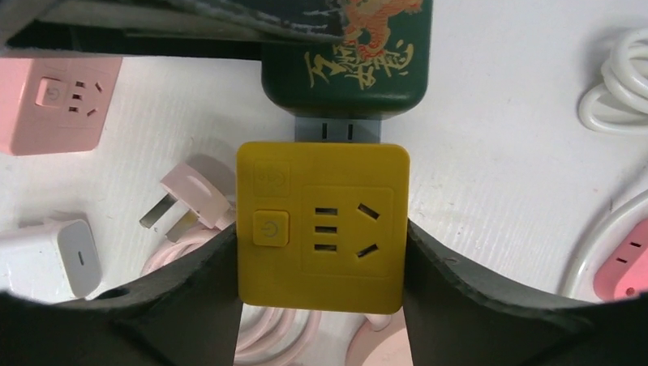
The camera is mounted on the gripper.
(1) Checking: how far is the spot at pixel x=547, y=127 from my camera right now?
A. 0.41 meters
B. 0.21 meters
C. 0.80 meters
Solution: B. 0.21 meters
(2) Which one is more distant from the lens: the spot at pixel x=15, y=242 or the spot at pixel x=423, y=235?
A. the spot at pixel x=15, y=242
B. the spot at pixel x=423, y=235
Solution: A. the spot at pixel x=15, y=242
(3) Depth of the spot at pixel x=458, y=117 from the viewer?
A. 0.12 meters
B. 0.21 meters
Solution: B. 0.21 meters
